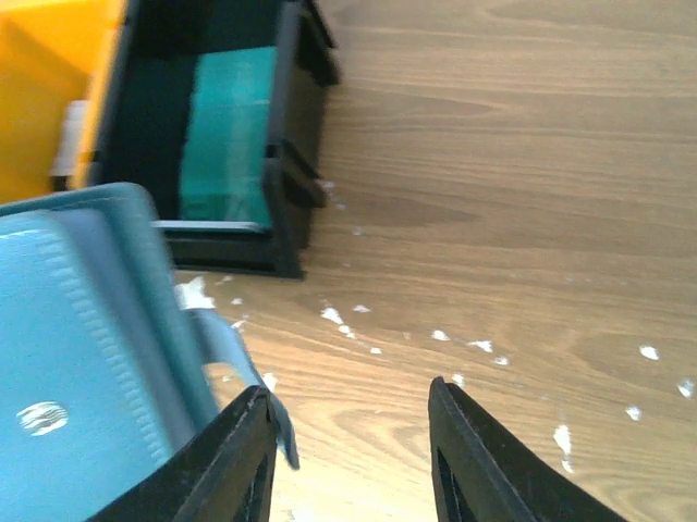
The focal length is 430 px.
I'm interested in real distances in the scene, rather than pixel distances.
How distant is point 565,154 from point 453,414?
8.58 inches

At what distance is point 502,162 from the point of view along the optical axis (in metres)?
0.255

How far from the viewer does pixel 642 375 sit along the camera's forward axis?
21.4 cm

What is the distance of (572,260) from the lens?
9.19 inches

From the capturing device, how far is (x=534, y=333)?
231 mm

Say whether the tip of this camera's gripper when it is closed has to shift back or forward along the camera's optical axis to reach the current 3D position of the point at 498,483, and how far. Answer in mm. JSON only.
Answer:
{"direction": "back", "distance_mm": 36}

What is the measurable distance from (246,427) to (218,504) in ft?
0.050

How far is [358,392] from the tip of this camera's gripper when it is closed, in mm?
162

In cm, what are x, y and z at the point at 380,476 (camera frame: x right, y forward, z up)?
(1.7, 23.8, -12.1)

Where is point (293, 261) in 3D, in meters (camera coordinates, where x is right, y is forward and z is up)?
(-0.031, 0.235, 0.001)

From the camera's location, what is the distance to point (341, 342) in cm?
26.0

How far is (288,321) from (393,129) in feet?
0.467

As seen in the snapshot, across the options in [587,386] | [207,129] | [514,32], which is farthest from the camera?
[207,129]

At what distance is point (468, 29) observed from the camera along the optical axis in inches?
10.98

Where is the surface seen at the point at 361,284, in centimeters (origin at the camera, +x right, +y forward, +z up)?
(0.7, 26.4, -1.3)

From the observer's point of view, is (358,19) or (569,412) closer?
(569,412)

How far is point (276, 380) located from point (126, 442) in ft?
0.502

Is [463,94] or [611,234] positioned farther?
[463,94]

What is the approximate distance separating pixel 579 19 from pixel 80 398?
319mm

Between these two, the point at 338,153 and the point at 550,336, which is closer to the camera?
the point at 550,336

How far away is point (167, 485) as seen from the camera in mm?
56

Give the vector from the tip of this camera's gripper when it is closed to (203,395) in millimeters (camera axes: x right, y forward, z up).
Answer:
(-46, 34, -8)

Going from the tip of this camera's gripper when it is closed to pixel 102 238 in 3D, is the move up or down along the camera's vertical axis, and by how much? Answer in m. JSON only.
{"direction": "up", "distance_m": 0.039}

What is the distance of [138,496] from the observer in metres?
0.054

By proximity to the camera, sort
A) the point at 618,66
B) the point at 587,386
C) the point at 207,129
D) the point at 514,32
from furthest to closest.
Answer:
the point at 207,129
the point at 514,32
the point at 618,66
the point at 587,386

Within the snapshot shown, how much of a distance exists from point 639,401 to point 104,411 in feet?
0.771

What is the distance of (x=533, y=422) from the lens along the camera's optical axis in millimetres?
223
